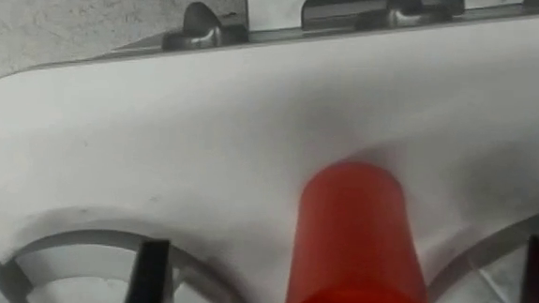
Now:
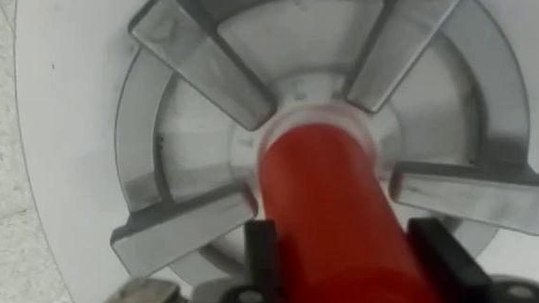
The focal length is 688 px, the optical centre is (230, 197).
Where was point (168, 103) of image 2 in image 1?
out of view
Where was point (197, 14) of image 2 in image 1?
[6, 283]
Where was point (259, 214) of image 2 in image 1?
out of view
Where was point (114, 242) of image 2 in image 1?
out of view
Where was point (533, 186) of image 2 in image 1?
out of view
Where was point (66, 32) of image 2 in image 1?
out of view
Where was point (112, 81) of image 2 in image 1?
out of view
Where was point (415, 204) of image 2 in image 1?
out of view
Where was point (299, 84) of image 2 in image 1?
out of view
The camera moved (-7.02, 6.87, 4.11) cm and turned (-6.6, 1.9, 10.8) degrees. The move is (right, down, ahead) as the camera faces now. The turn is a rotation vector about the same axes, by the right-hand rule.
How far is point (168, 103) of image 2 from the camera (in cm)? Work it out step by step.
Match in image 1: out of view, so can't triangulate
Estimated depth ≈ 22.5 cm
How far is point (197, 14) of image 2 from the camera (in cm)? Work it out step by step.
Match in image 1: (6, 283)
Lens distortion: small
With the camera's turn undone = (6, 283) rotated by (6.6, -1.9, -10.8) degrees = (-4, 247)
Disparity in y = 247 − 14 = 233 px
Pixels from centre = 247 − 197 = 50 px
Depth = (focal length × move down − pixels from centre × move ahead) / disparity = (688 × 6.87 − 50 × 4.11) / 233 = (4726.56 − 205.5) / 233 = 4521.06 / 233 = 19.4 cm
